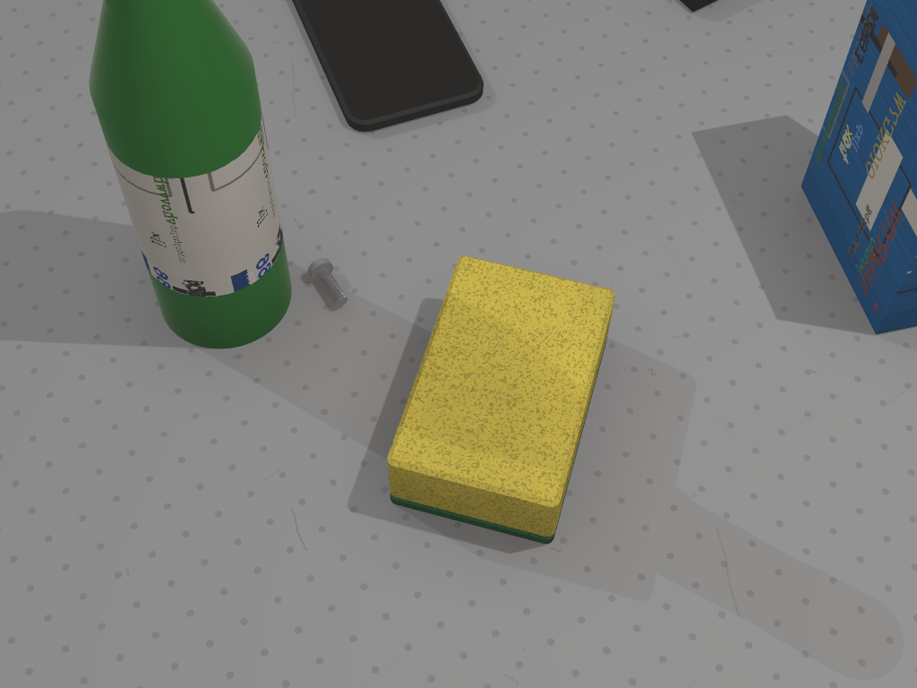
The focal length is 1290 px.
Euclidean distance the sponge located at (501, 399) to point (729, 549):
11.1 centimetres.
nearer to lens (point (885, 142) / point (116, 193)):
Point (885, 142).
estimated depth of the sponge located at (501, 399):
51.4 centimetres.
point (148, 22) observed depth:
42.9 centimetres.
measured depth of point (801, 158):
63.4 centimetres.
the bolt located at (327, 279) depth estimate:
58.1 centimetres.
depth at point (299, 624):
50.0 centimetres.
